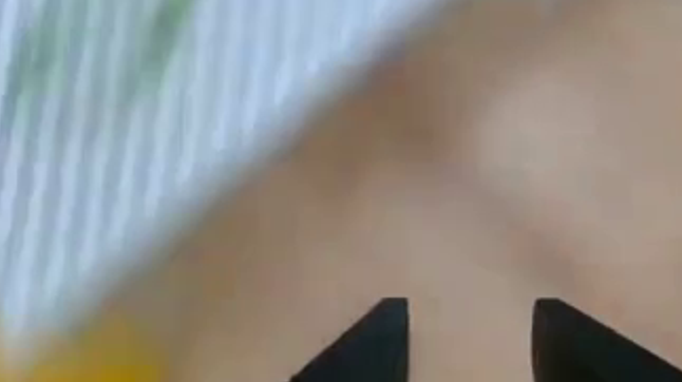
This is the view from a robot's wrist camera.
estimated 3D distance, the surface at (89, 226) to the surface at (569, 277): 23.7 cm
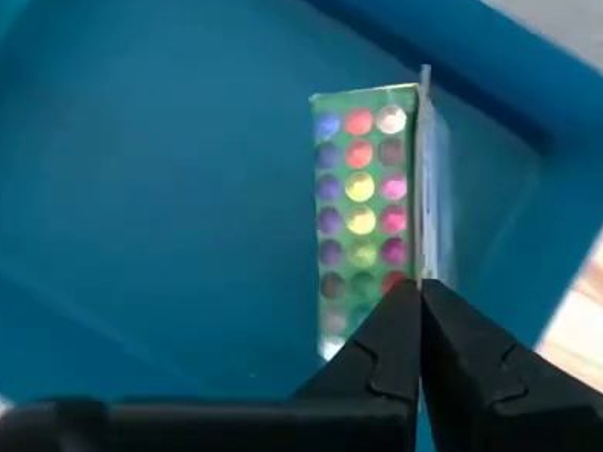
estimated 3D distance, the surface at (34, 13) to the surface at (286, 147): 12.6 cm
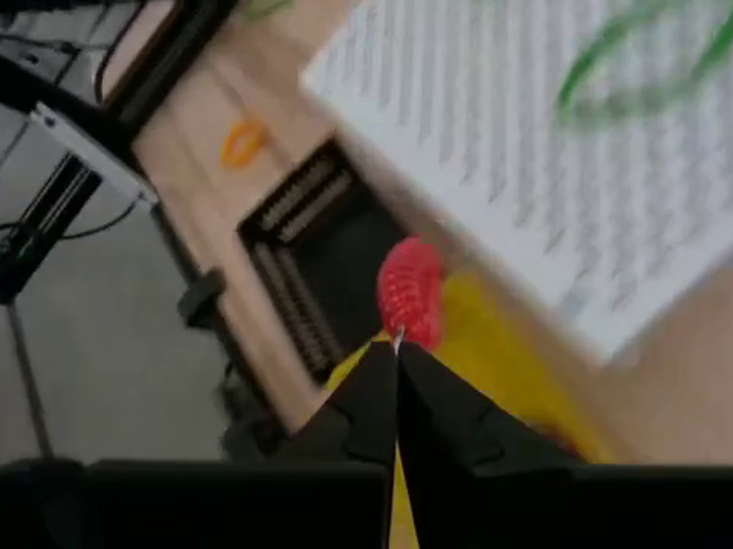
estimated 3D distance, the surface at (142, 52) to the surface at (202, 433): 125.4 cm
